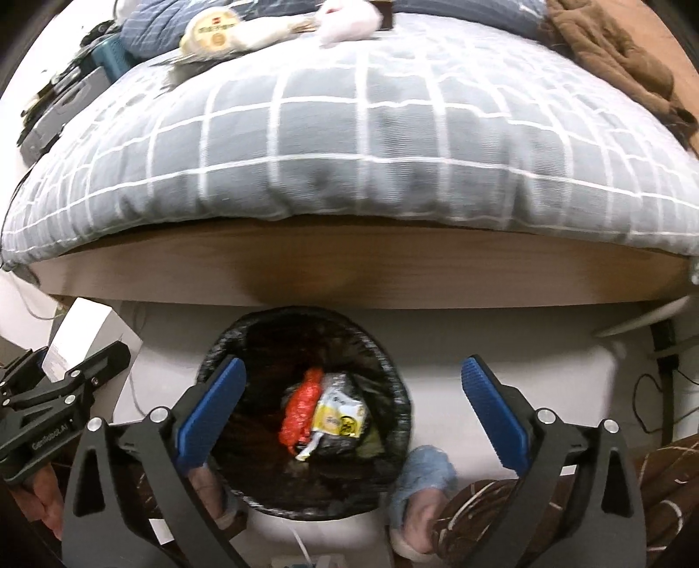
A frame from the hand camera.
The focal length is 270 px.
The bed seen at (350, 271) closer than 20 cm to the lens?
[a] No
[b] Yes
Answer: a
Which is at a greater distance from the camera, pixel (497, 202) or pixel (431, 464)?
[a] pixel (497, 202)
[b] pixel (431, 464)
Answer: b
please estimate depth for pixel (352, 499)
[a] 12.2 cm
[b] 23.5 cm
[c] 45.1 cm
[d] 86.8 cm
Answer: b
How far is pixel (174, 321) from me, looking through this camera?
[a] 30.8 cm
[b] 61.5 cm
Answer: b
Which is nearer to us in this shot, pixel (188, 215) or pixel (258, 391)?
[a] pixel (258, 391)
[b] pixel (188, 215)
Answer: b
